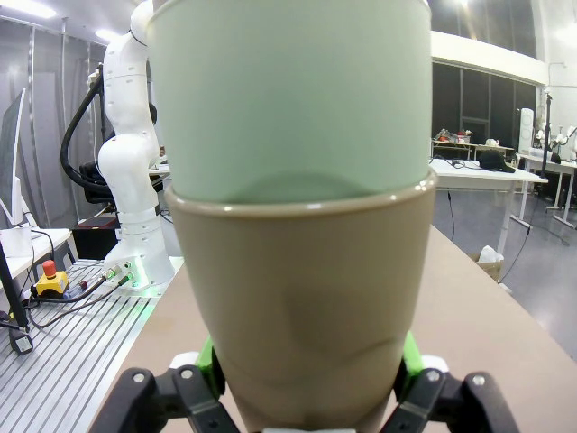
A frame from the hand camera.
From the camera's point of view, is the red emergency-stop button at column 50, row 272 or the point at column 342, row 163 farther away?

Looks like the red emergency-stop button at column 50, row 272.

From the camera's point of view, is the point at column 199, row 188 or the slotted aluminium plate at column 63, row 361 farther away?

Looks like the slotted aluminium plate at column 63, row 361.

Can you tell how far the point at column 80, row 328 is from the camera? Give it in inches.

Approximately 24.3 in.

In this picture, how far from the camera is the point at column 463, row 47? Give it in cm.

Estimated at 483.2 cm.

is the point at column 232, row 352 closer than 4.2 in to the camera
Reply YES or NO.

YES.

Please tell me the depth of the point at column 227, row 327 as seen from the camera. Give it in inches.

I'd estimate 3.0 in.

